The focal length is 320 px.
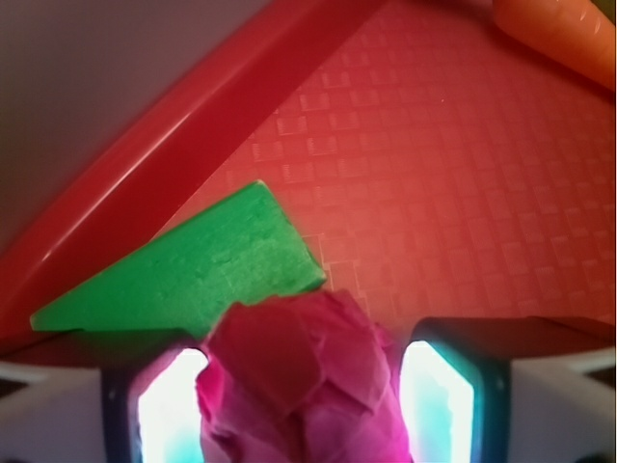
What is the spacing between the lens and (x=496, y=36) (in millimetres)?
121

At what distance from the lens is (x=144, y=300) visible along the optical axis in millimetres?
80

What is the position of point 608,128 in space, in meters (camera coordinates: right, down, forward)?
(0.127, -0.043, 0.112)

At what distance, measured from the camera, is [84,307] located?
0.08 meters

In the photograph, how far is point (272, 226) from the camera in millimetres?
87

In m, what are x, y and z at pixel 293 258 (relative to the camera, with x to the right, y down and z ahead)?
(0.000, 0.006, 0.086)

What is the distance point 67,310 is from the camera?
0.258 ft

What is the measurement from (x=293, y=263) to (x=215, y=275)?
0.02 meters

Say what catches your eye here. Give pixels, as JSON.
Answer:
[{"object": "flat green block", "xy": [188, 275]}, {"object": "red paper", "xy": [304, 381]}]

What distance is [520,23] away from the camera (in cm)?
11.1

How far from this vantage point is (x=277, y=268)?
8.5 cm

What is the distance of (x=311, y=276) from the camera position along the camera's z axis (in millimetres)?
85
